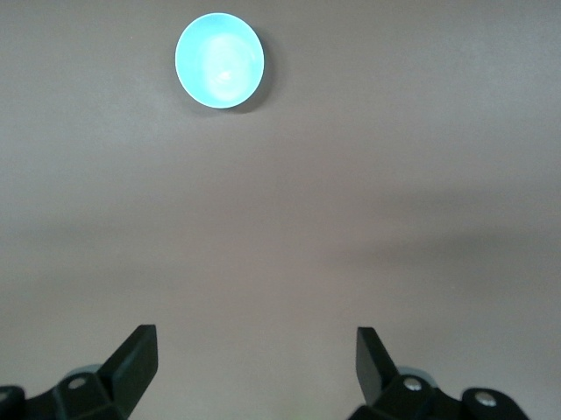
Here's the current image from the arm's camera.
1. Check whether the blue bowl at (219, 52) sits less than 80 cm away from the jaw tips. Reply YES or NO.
YES.
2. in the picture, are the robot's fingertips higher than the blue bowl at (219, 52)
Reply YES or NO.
NO.
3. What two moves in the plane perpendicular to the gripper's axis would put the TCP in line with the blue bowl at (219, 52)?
Left: 7.5 cm / up: 24.8 cm.
